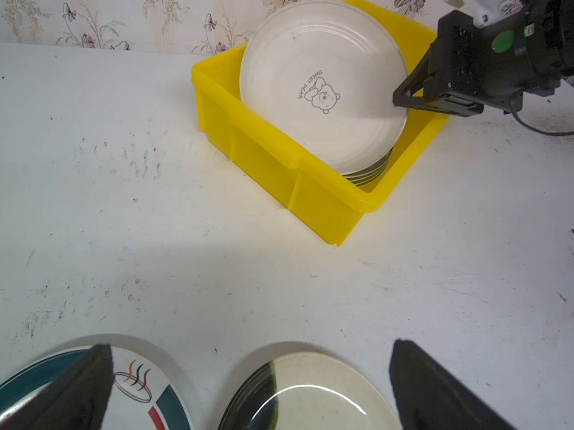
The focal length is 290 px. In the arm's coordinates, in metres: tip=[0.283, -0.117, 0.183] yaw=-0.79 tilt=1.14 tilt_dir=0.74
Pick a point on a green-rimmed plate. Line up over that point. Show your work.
Green-rimmed plate: pixel (147, 419)
Where the gripper would land: (233, 406)
Error right in the image: about -0.065 m
Error up in the image: about -0.006 m
Image right, in the arm's axes = (cos(yaw), sin(yaw)) = (cos(-0.79), sin(-0.79)) = (0.704, -0.710)
Image up, in the arm's axes = (-sin(yaw), cos(yaw)) = (0.710, 0.704)
Move = error right * image right + error up * image up = -0.065 * (0.704, -0.710) + (-0.006) * (0.710, 0.704) = (-0.050, 0.042) m
Target = tip + move = (0.283, -0.117) + (-0.050, 0.042) = (0.233, -0.075) m
Length of the move = sqrt((-0.050)^2 + 0.042^2) = 0.065 m
Lined up already (within 0.02 m)? 0.065 >= 0.02, so no
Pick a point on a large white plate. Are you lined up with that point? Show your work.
Large white plate: pixel (323, 71)
Where the gripper would land: (233, 406)
Error right in the image: about 0.098 m
Error up in the image: about 0.315 m
Image right, in the arm's axes = (cos(yaw), sin(yaw)) = (cos(-0.79), sin(-0.79)) = (0.704, -0.710)
Image up, in the arm's axes = (-sin(yaw), cos(yaw)) = (0.710, 0.704)
Move = error right * image right + error up * image up = 0.098 * (0.704, -0.710) + 0.315 * (0.710, 0.704) = (0.293, 0.152) m
Target = tip + move = (0.283, -0.117) + (0.293, 0.152) = (0.576, 0.035) m
Length of the move = sqrt(0.293^2 + 0.152^2) = 0.330 m
Lined up (within 0.02 m)? 0.330 >= 0.02, so no
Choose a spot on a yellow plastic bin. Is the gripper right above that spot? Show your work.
Yellow plastic bin: pixel (300, 181)
Where the gripper would land: (233, 406)
Error right in the image: about 0.059 m
Error up in the image: about 0.171 m
Image right, in the arm's axes = (cos(yaw), sin(yaw)) = (cos(-0.79), sin(-0.79)) = (0.704, -0.710)
Image up, in the arm's axes = (-sin(yaw), cos(yaw)) = (0.710, 0.704)
Move = error right * image right + error up * image up = 0.059 * (0.704, -0.710) + 0.171 * (0.710, 0.704) = (0.163, 0.078) m
Target = tip + move = (0.283, -0.117) + (0.163, 0.078) = (0.446, -0.039) m
Length of the move = sqrt(0.163^2 + 0.078^2) = 0.181 m
Lined up (within 0.02 m)? 0.181 >= 0.02, so no
